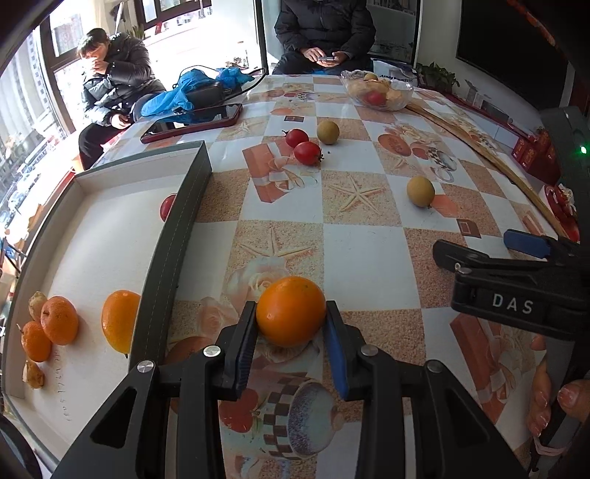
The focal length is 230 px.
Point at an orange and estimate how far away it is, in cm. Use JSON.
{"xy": [291, 306], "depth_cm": 9.6}
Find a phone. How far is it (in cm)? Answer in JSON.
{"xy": [214, 117], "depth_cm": 27.7}
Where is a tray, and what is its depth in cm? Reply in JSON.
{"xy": [103, 240], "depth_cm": 16.3}
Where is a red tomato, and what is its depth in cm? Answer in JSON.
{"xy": [306, 152], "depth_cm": 19.2}
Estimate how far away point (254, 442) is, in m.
0.086
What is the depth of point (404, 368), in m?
0.068
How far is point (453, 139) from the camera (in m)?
0.256
